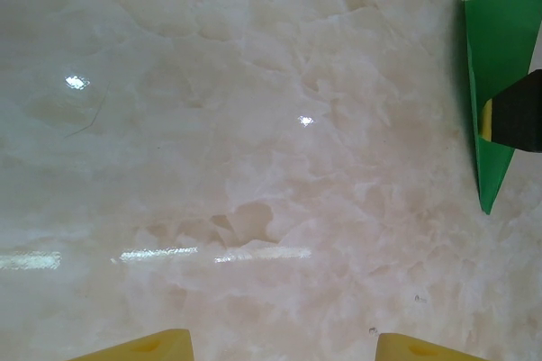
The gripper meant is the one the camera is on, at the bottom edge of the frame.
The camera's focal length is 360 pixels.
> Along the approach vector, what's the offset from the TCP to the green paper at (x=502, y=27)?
The approach depth from the fingertips to the green paper is about 26.4 cm.
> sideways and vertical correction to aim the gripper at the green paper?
The gripper is lined up with the green paper once it moves 18.1 cm to the right and 8.7 cm up.
